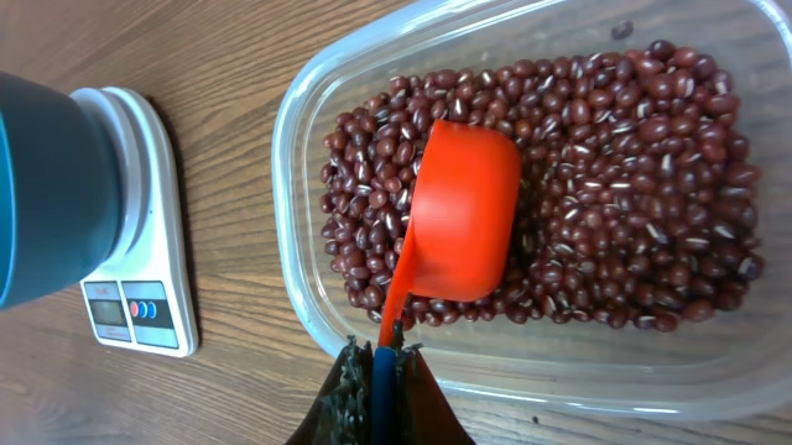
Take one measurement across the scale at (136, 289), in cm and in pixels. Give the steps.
Physical size ~ 21.3 cm
Edges: (109, 88), (144, 352)
Apparent size = sqrt((144 - 109)**2 + (352 - 88)**2) = 266 px
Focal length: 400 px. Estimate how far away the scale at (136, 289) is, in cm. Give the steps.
Distance = focal length * physical size / apparent size = 400 * 21.3 / 266 = 32.0 cm
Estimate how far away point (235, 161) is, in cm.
27.9
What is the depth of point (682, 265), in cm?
11.4
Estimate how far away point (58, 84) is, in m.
0.428
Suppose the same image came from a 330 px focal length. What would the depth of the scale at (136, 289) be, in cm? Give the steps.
Distance = focal length * physical size / apparent size = 330 * 21.3 / 266 = 26.4 cm
